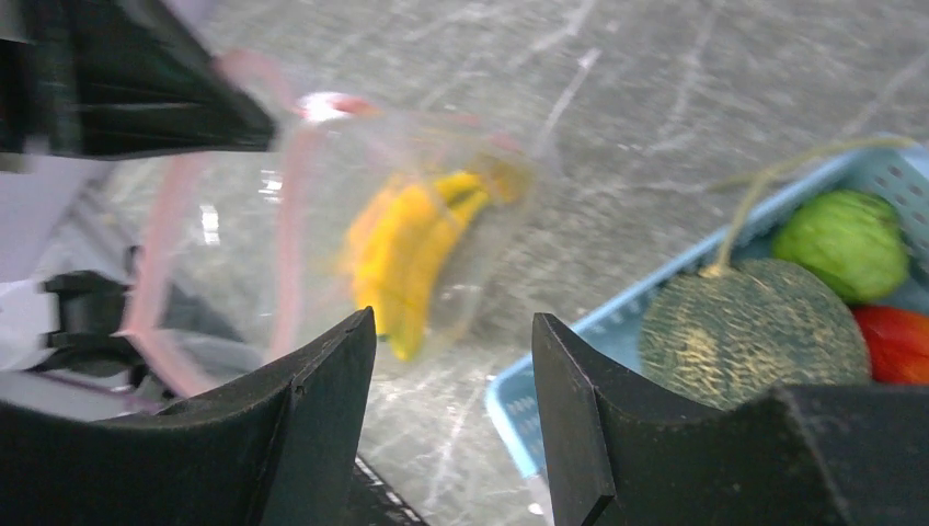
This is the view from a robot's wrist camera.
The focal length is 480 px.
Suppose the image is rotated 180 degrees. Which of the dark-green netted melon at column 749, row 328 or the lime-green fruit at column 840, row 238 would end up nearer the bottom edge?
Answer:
the lime-green fruit
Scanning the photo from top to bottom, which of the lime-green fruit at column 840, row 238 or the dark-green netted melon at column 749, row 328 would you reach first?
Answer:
the lime-green fruit
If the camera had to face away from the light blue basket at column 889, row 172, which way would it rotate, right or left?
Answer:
left
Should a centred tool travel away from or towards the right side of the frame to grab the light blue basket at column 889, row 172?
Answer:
towards
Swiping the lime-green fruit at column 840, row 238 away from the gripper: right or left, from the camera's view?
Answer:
right
